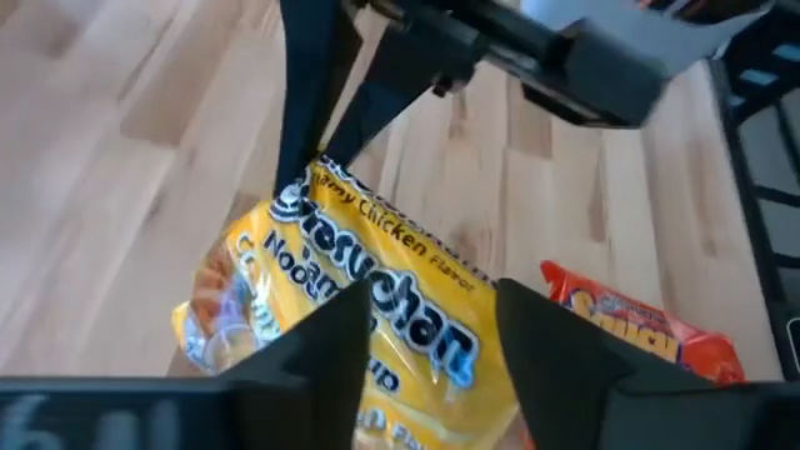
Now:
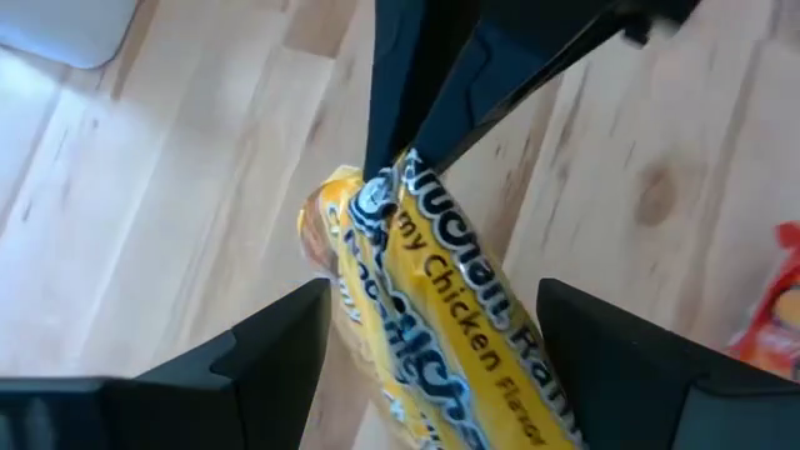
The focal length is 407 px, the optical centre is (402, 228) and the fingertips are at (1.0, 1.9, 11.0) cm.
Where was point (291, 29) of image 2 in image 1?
[129, 118]
